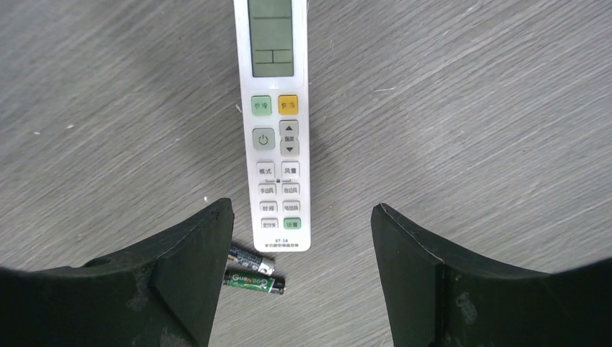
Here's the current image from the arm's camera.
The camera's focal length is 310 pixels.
The green battery: left or right of the hand? Answer in a sentence.
=> To line up with the green battery, the gripper must shift left.
How far forward, along the gripper's axis, is the white remote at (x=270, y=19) from the tips of the jaws (inches)? Answer in a sentence.
=> In the gripper's forward direction, the gap from the tips to the white remote measures 2.8 inches.
Is the white remote left or right of the robot hand? Answer in a sentence.
=> With respect to the fingers, the white remote is located on the left.
